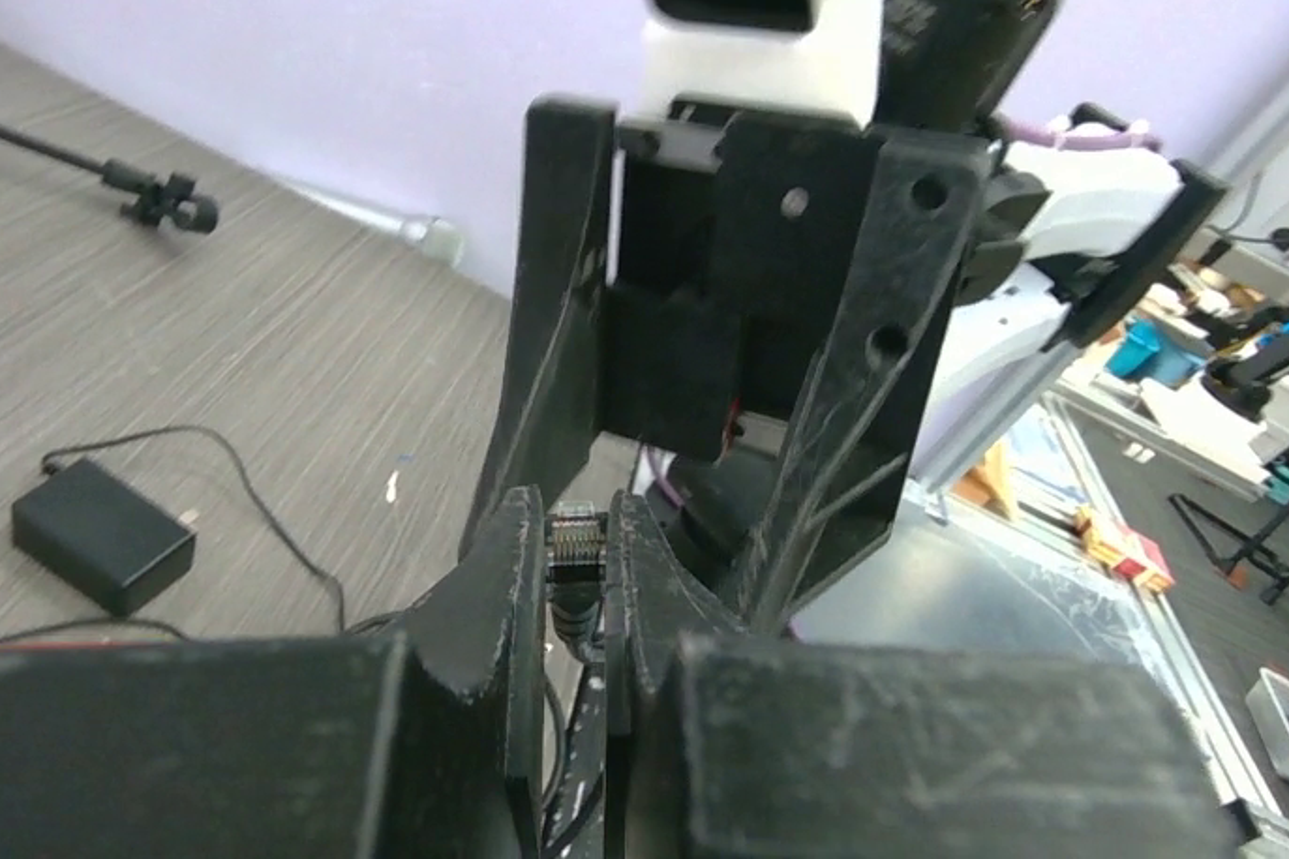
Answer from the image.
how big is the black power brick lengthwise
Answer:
~77 mm
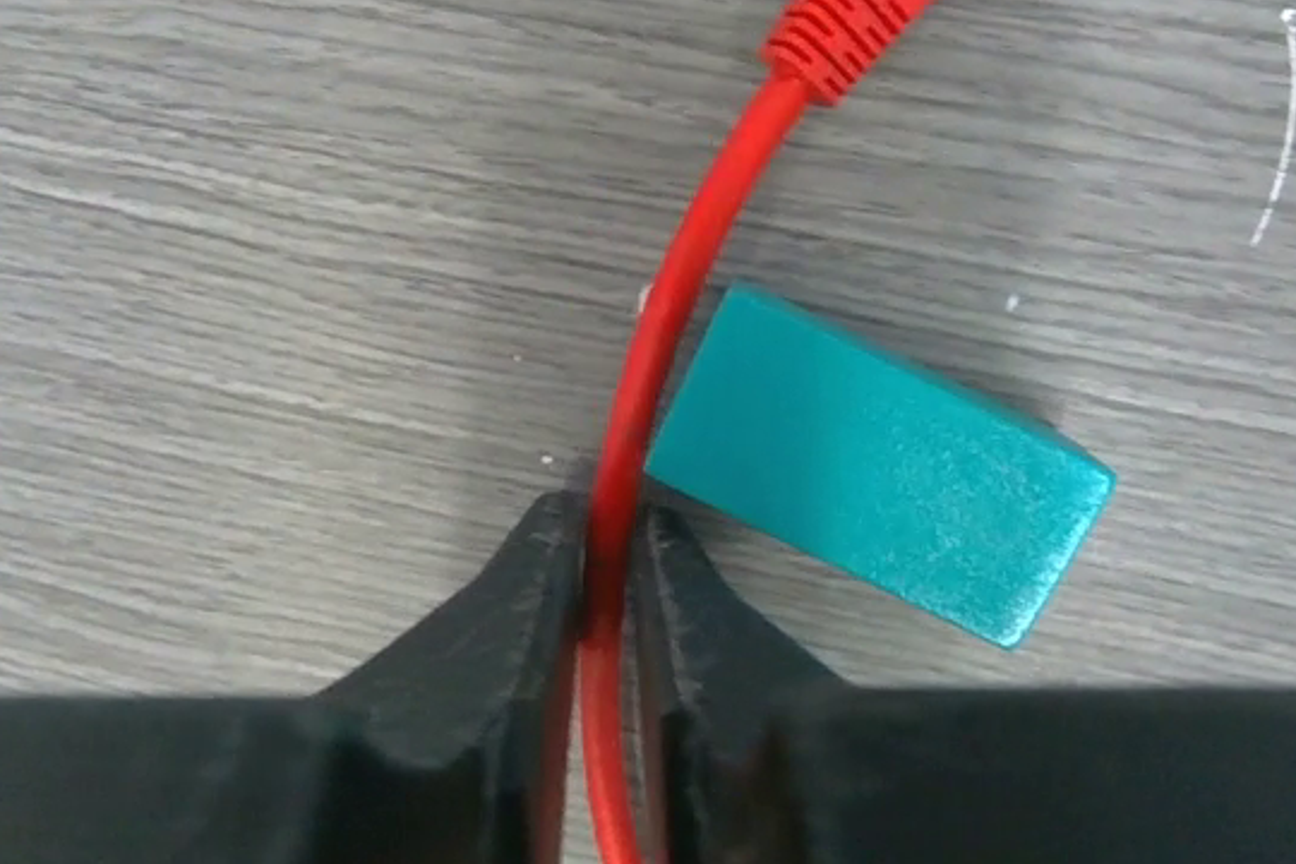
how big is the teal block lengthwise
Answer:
~49 mm
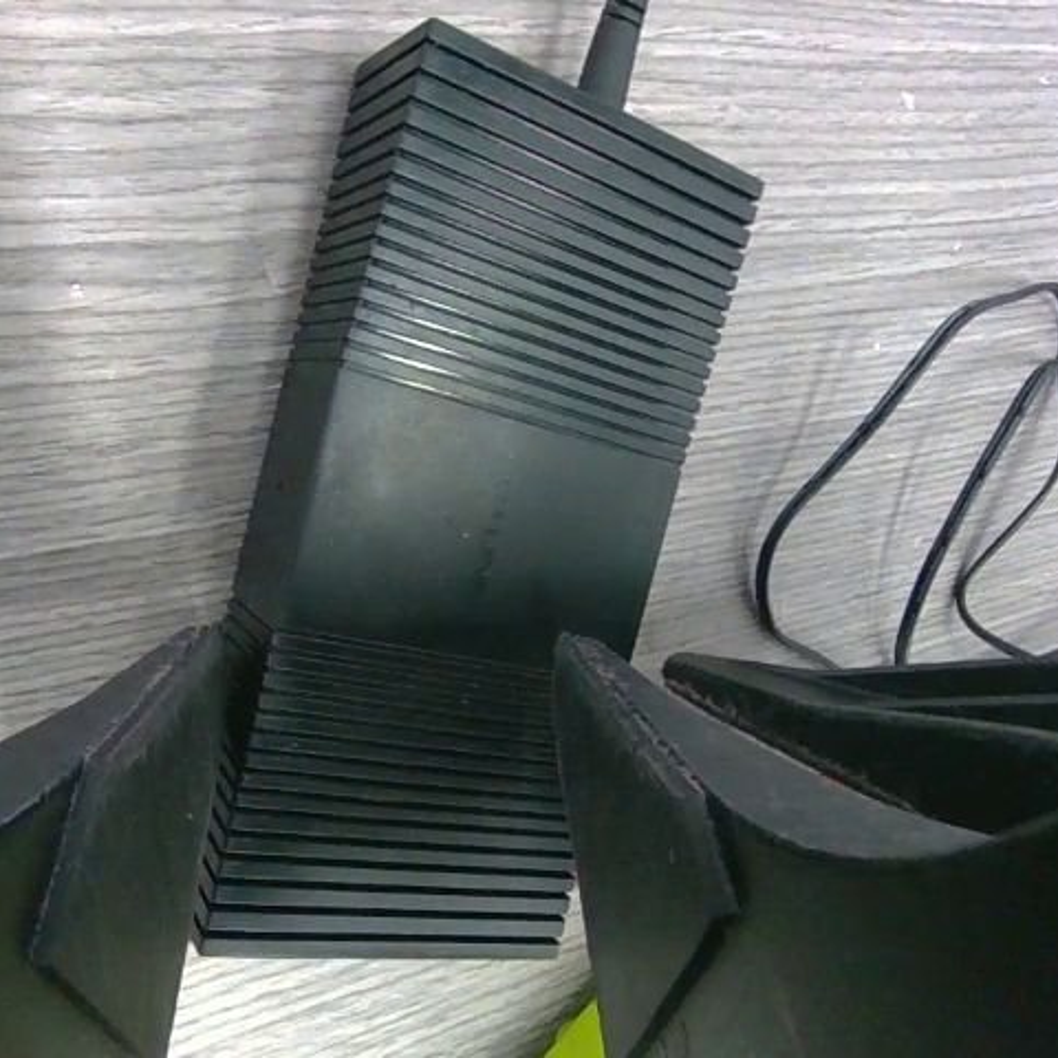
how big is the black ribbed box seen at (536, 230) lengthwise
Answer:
~138 mm
